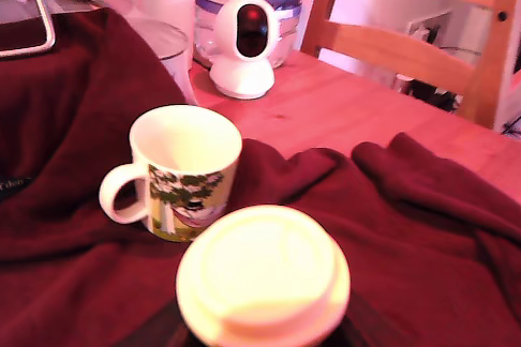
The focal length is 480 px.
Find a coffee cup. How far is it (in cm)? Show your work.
Pixel: (184, 146)
Edge pixels: (151, 230), (194, 106)
Apparent span = √((194 - 151)² + (230 - 106)²) = 131 px
True span ≈ 10.4 cm
Distance from the camera = focal length · true span / apparent span = 480 · 10.4 / 131 = 38.1 cm
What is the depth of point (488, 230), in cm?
39.9
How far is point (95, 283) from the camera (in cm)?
33.6
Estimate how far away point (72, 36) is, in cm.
37.6
